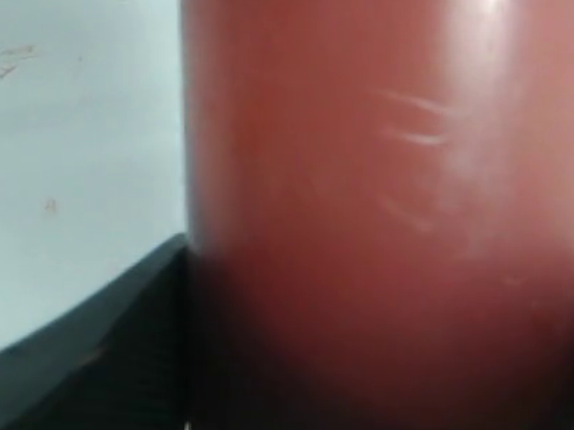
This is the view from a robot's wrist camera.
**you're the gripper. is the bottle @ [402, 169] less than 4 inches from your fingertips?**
yes

